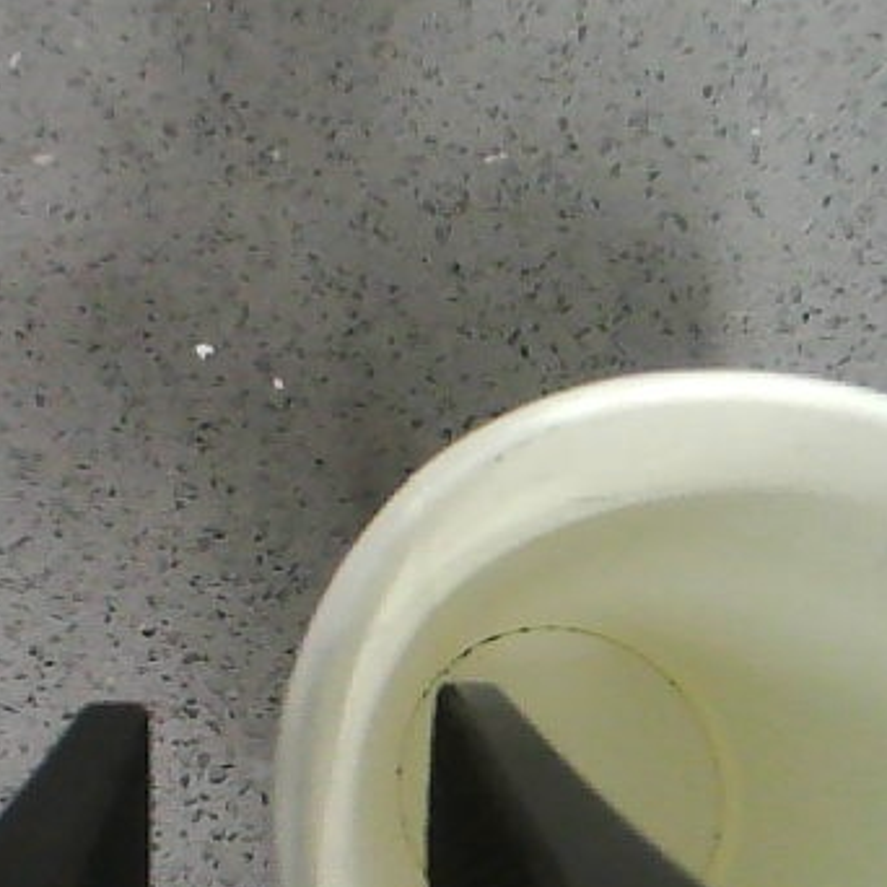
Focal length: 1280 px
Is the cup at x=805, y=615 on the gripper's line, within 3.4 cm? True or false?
false
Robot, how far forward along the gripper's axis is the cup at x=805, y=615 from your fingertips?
It's 3.9 cm.
